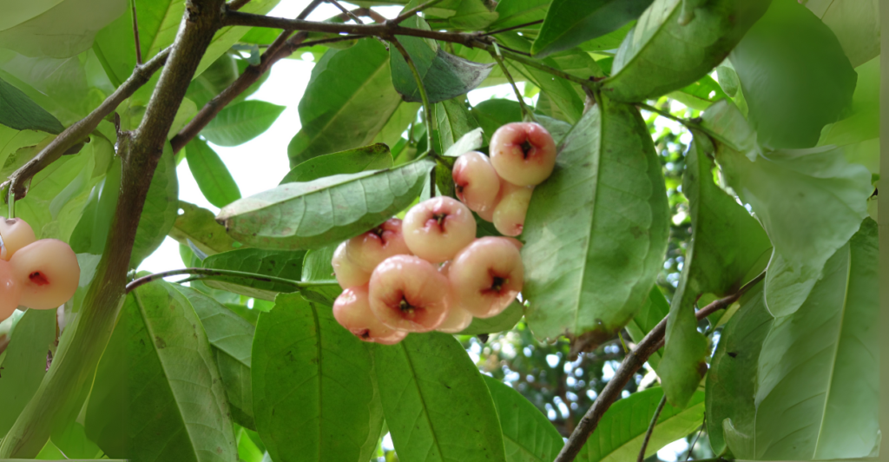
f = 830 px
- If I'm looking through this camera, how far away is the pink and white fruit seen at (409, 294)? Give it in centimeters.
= 31.5
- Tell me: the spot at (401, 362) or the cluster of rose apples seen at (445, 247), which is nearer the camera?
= cluster of rose apples seen at (445, 247)
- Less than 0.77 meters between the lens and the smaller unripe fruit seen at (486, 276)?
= Yep
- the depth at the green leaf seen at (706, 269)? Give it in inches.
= 13.1
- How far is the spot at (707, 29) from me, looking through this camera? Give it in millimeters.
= 308
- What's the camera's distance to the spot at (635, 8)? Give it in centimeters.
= 34.4
